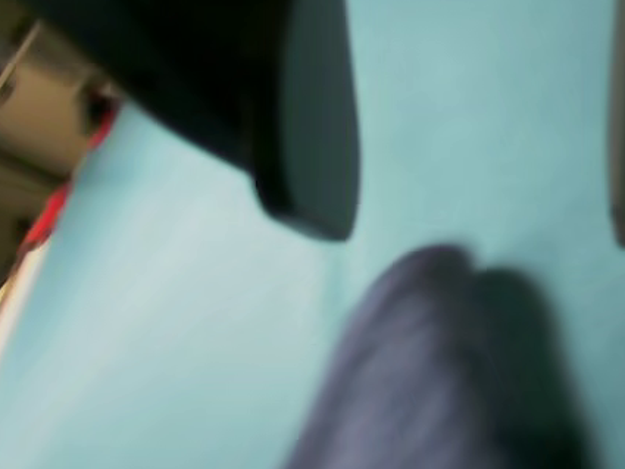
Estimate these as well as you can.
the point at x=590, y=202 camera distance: 15.5 cm
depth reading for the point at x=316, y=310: 25.2 cm
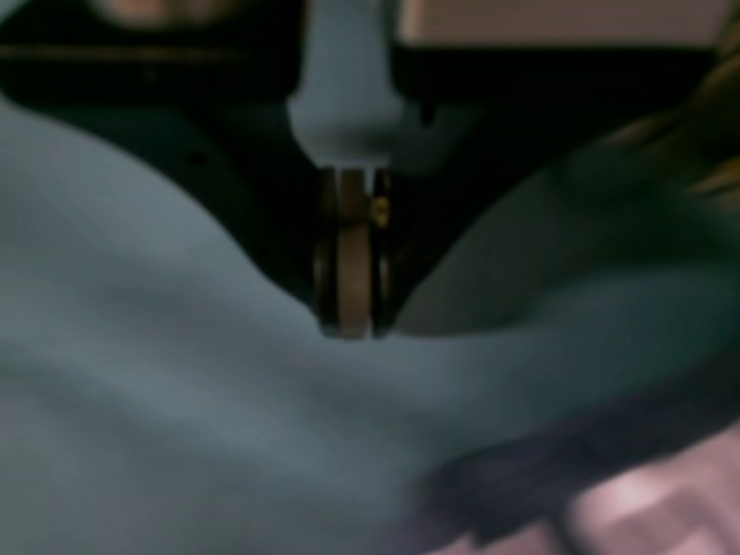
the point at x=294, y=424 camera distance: 12.8 cm
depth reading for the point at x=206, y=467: 12.2 cm
